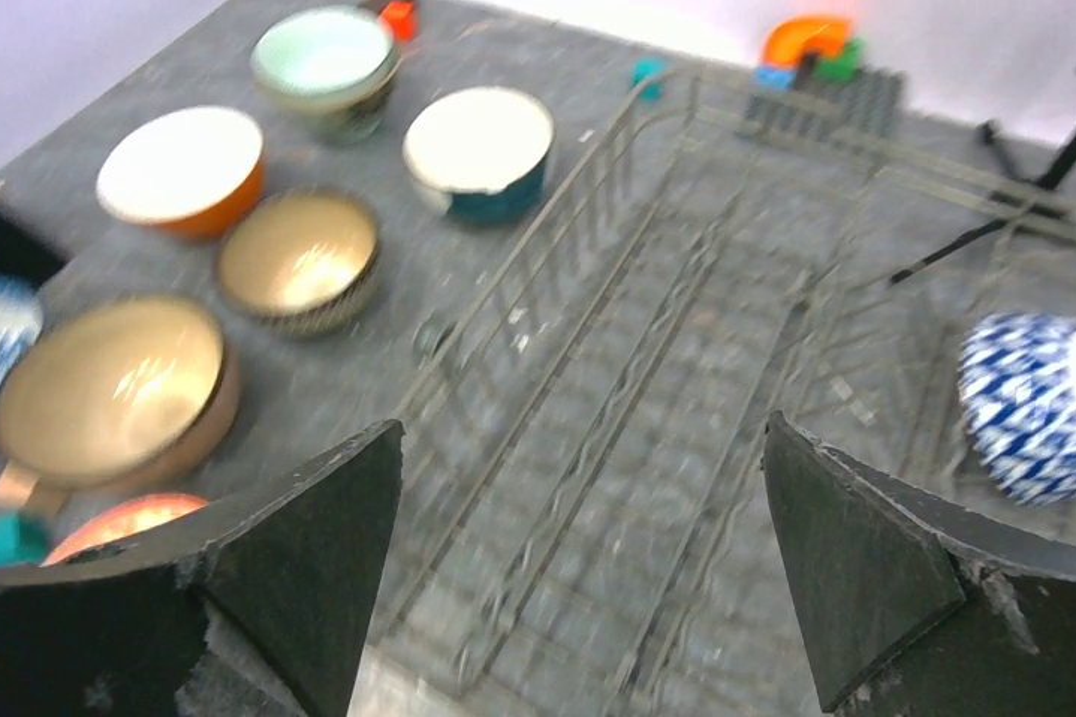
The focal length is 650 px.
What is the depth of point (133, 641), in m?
0.06
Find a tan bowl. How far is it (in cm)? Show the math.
Pixel: (300, 256)
Edges: (217, 268), (379, 260)
Apparent span = √((379 - 217)² + (268 - 260)²) = 162 px
True span ≈ 11.3 cm
Depth = focal length × true span / apparent span = 650 × 11.3 / 162 = 45.3 cm
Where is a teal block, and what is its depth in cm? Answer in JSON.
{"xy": [3, 544], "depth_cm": 36.9}
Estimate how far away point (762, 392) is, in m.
0.44
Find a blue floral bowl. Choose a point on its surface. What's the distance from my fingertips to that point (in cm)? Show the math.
Where the fingertips would meet: pixel (582, 433), depth ≈ 15.0 cm
Blue floral bowl: pixel (1057, 391), depth ≈ 33.1 cm
Forward = object depth - fingertip depth = 33.1 - 15.0 = 18.1 cm
Right of the fingertips ≈ 24.3 cm
Down from the fingertips ≈ -0.1 cm
Distance = √(forward² + right² + down²) = √(18.1² + 24.3² + (-0.1)²) = 30.3 cm
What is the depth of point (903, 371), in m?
0.44
